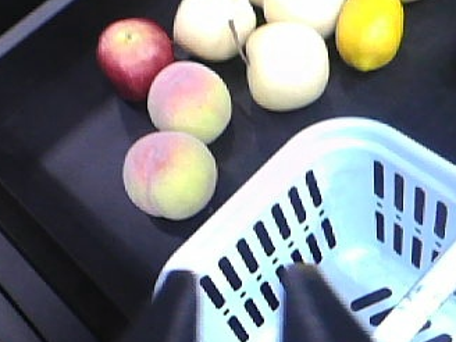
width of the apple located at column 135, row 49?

It's about 2.6 inches across.

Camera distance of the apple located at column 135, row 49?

Somewhere near 25.5 inches.

